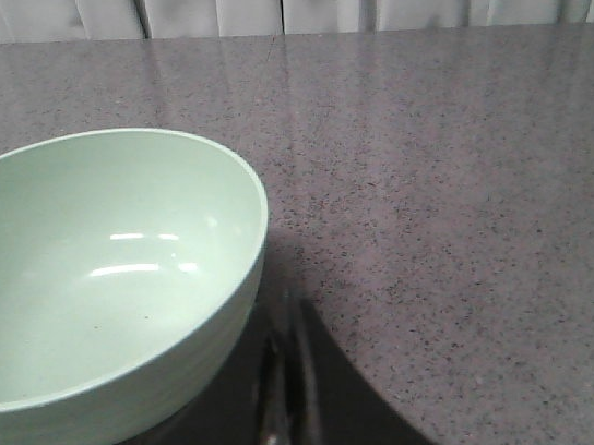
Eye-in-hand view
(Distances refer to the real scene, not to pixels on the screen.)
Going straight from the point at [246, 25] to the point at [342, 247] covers 46.7cm.
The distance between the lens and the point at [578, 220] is 39.5cm.
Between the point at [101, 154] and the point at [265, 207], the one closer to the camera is the point at [265, 207].
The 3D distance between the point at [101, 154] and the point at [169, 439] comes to 30.0cm.
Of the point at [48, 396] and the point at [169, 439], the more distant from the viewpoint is the point at [48, 396].
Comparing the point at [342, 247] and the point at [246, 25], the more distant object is the point at [246, 25].
